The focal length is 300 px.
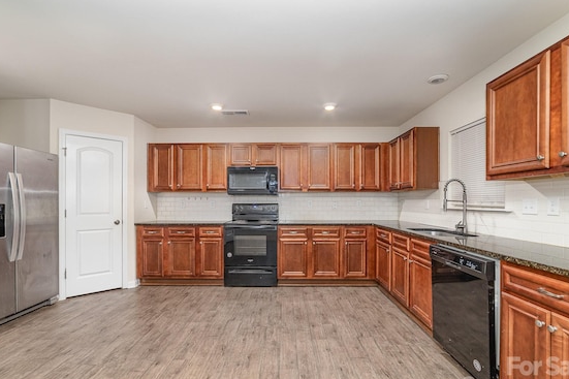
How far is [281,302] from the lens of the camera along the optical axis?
360 centimetres

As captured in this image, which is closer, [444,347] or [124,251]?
[444,347]

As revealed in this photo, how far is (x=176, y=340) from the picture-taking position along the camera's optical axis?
2589 millimetres

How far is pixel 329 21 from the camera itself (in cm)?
207

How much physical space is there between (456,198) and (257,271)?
8.83 ft

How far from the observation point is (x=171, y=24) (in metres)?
2.10

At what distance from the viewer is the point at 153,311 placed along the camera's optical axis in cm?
328

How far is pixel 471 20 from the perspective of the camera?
2056mm

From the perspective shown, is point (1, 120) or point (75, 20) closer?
point (75, 20)

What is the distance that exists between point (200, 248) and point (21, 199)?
2.08m

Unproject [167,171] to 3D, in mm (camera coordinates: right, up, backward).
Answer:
(-1829, 271, -4670)

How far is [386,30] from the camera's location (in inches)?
85.9

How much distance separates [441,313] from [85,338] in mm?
3065

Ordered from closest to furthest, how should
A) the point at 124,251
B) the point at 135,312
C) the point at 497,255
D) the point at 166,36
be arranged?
the point at 497,255, the point at 166,36, the point at 135,312, the point at 124,251

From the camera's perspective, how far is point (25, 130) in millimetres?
3719

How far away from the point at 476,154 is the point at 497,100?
882 mm

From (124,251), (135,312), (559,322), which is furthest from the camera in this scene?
(124,251)

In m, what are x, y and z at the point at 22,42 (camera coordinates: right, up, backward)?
(-2.07, 1.15, -2.37)

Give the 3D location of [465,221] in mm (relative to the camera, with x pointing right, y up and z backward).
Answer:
(1748, -312, -2891)

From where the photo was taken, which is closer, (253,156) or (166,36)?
(166,36)

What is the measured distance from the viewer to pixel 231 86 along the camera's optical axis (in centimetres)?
321

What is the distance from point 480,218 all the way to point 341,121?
2.41 metres

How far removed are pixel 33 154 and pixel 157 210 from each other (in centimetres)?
193
